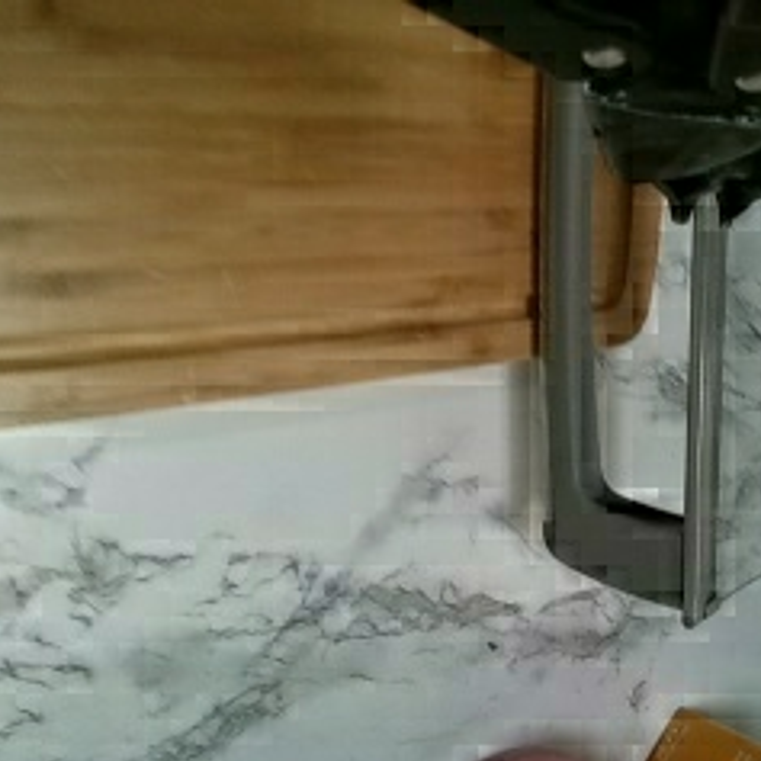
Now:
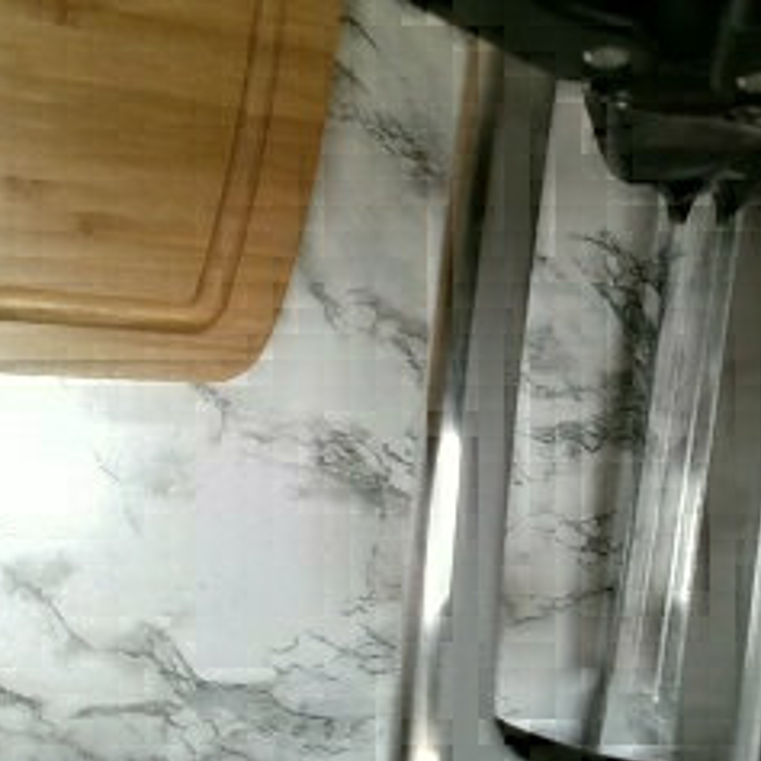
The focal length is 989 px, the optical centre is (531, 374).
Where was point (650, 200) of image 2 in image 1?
out of view
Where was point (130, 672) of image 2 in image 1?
[570, 571]
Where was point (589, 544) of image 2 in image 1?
out of view
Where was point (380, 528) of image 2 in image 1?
hidden
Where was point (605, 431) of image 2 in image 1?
out of view
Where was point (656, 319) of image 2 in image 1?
out of view
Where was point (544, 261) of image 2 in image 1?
out of view
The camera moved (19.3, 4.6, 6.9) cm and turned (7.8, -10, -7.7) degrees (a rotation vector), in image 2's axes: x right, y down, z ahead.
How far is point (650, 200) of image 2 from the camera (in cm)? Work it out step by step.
Same point in image 1: out of view, so can't triangulate
Estimated depth ≈ 37.4 cm
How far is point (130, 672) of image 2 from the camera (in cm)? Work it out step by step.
Same point in image 1: (570, 571)
Lens distortion: small
Without the rotation = (570, 571) rotated by (-7.8, 10, 7.7) degrees = (712, 737)
Disparity in x = 712 - 130 = 582 px
Pixels from centre = 712 - 531 = 181 px
Depth = (focal length · move right - pixels from centre · move ahead) / disparity = (989 · 19.3 - 181 · 6.9) / 582 = (19087.7 - 1248.9) / 582 = 17838.8 / 582 = 30.7 cm
